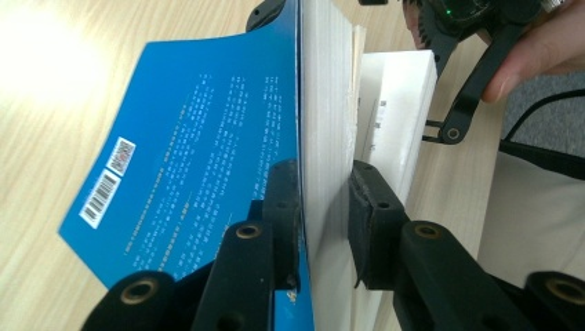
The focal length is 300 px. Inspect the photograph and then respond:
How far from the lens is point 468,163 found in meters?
0.25

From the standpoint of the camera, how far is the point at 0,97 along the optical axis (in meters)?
0.31

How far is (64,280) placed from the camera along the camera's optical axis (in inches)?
9.92

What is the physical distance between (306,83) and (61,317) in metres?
0.29

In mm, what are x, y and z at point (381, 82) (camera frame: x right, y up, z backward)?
(43, 41, -145)

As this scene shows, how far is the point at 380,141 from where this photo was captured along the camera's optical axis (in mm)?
142

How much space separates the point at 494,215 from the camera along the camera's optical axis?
0.995 feet

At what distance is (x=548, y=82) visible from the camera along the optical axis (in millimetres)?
998

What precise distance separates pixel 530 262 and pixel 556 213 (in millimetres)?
59

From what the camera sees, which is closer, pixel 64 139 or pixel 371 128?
pixel 371 128

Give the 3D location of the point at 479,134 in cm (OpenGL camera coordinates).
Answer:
(15.9, 2.7, -25.4)

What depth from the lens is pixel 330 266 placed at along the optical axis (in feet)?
0.33

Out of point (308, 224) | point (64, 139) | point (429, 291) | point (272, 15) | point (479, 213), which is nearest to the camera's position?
point (429, 291)

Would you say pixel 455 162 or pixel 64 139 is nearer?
pixel 455 162

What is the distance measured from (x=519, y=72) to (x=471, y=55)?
0.16m

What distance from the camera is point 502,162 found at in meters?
0.34

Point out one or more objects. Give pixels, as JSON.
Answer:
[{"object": "blue back cover", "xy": [200, 157]}]

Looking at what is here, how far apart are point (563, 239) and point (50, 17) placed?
57.9 cm
